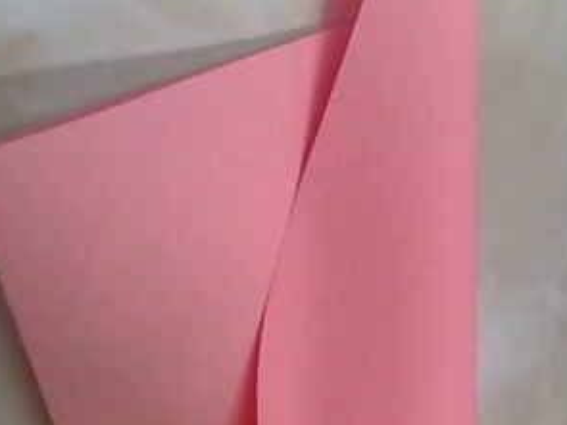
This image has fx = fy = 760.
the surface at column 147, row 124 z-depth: 3.0 in.
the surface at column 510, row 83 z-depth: 5.0 in.
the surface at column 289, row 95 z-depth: 3.5 in.
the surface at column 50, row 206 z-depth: 2.8 in.
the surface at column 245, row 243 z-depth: 3.3 in.
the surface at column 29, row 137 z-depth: 2.7 in.
